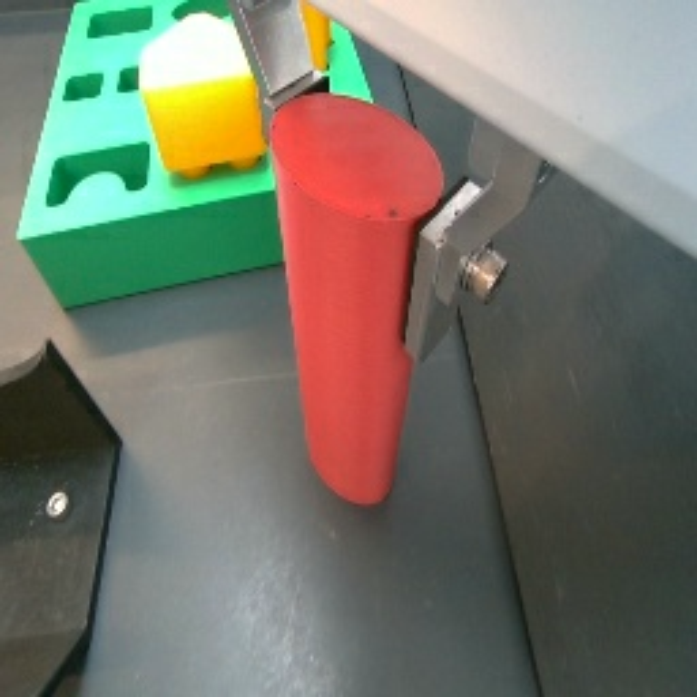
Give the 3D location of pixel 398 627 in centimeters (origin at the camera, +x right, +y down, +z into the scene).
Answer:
(2.8, 10.0, 20.2)

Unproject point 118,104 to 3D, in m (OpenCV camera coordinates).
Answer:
(-0.160, -0.132, 0.303)

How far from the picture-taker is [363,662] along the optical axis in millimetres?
195

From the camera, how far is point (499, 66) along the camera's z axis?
68 millimetres

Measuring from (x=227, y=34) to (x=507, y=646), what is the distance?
0.28 meters

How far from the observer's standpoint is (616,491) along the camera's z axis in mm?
181

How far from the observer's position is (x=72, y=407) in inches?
8.10

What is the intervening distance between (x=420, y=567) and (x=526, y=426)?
0.08m

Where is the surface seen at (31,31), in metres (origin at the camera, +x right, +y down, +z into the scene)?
(-0.330, -0.254, 0.450)

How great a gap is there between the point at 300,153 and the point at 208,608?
0.552 ft

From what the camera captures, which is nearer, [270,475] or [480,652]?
[480,652]

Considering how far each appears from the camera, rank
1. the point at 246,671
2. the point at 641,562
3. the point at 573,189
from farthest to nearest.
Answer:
the point at 573,189 → the point at 246,671 → the point at 641,562

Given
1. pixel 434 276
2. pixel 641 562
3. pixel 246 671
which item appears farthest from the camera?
pixel 246 671

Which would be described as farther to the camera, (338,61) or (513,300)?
(338,61)

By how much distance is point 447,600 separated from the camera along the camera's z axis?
20.7cm

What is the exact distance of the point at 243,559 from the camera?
0.21m

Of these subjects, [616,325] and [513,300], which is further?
[513,300]

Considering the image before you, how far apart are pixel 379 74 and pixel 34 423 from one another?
1.165 feet

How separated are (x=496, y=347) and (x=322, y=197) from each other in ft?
0.53

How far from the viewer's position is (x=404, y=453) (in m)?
0.24

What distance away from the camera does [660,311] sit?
184 mm

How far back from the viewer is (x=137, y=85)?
0.34 meters

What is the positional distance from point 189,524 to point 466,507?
0.484 feet
